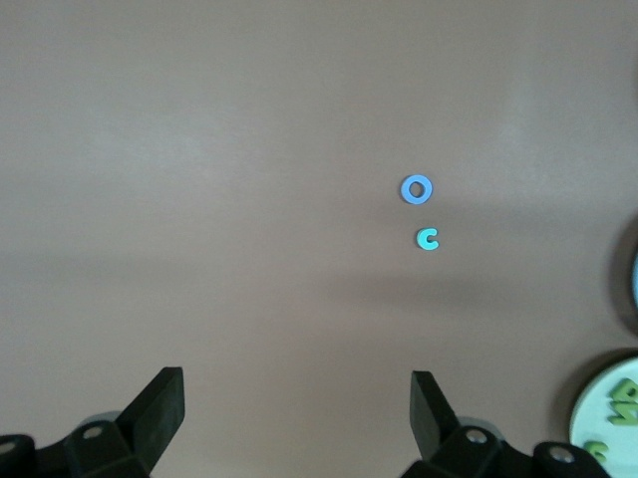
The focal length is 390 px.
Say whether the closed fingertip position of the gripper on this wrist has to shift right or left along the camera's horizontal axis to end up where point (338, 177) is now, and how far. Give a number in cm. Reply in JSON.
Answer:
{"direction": "right", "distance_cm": 2.8}

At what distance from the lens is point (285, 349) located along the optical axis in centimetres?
46.3

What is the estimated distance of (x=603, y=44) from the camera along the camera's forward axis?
0.406 metres

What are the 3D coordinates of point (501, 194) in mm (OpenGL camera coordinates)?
(202, 55, -432)

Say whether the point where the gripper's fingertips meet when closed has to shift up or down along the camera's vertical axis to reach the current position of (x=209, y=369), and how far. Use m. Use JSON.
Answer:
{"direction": "down", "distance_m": 0.092}

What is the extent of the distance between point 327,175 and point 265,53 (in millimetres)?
144

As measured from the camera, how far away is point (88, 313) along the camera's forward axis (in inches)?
17.87

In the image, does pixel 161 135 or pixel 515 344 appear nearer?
pixel 161 135

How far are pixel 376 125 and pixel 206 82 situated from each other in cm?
18.7

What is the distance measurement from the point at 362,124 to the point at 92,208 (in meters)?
0.316

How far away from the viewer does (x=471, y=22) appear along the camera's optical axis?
40.2cm

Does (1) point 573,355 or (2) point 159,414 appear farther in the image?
(1) point 573,355

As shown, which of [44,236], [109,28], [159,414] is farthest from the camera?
[44,236]

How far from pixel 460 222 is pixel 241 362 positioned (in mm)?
305

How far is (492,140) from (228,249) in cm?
31.8

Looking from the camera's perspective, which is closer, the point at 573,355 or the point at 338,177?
the point at 338,177

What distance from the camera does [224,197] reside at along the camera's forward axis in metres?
0.431

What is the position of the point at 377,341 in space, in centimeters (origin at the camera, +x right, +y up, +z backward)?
(6.6, -11.7, -46.1)

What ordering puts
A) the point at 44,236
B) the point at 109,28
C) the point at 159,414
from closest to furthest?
the point at 159,414, the point at 109,28, the point at 44,236

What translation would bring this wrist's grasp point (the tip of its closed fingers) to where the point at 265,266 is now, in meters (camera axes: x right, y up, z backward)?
(-0.055, 0.036, -0.281)

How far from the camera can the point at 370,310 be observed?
0.454 m

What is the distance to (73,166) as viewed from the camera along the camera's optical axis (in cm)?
42.5

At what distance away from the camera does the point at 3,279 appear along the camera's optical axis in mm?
446

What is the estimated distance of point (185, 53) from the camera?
1.330 ft

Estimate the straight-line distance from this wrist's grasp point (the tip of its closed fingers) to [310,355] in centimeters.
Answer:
30.8

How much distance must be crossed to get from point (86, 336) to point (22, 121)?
25.1 cm

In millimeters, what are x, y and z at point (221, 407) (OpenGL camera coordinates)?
(-124, -204, -476)
